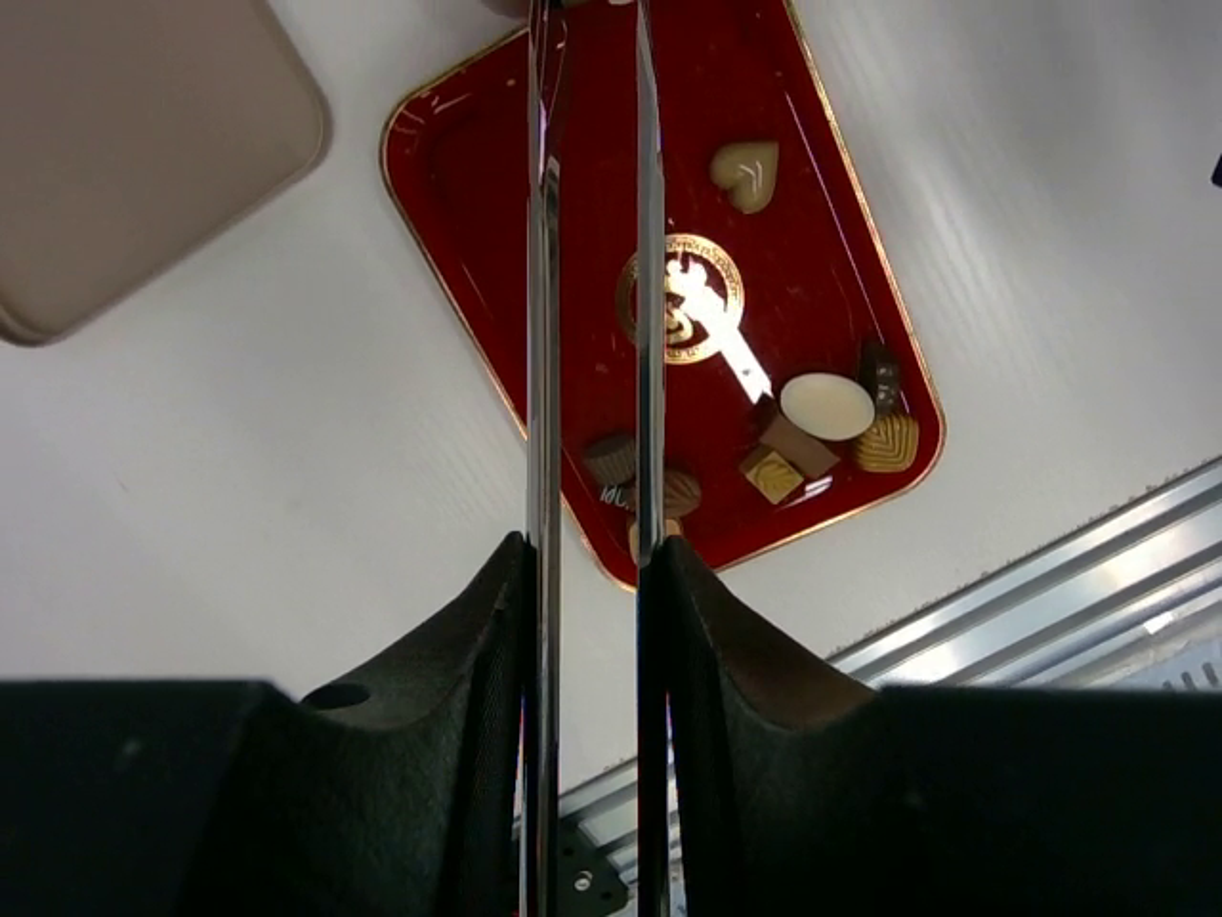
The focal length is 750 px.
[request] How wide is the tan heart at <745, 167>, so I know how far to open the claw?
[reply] 2.6cm.
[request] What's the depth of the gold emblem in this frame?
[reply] 32.5cm.
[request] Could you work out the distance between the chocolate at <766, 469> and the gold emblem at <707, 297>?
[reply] 8.0cm.
